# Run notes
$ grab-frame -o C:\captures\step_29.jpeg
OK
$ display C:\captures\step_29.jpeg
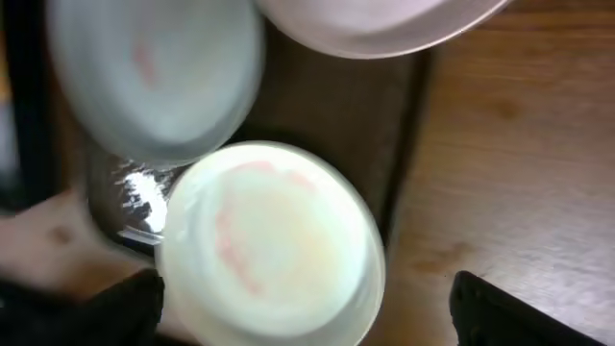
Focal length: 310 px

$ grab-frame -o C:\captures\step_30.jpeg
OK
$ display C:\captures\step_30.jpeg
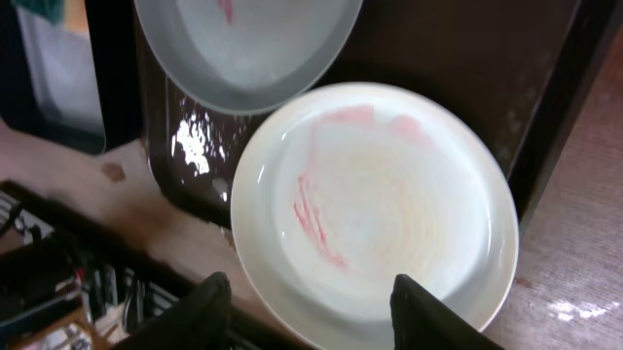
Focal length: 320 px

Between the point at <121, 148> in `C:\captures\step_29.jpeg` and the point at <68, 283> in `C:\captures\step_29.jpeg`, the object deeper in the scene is the point at <68, 283> in `C:\captures\step_29.jpeg`.
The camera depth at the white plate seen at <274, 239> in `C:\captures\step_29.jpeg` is 260 mm.
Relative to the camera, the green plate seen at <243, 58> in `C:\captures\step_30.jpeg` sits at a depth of 238 mm.
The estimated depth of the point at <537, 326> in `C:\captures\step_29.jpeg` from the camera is 62 mm.
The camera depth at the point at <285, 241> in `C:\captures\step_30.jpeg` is 263 mm.
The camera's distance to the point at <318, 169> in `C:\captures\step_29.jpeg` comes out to 230 mm.
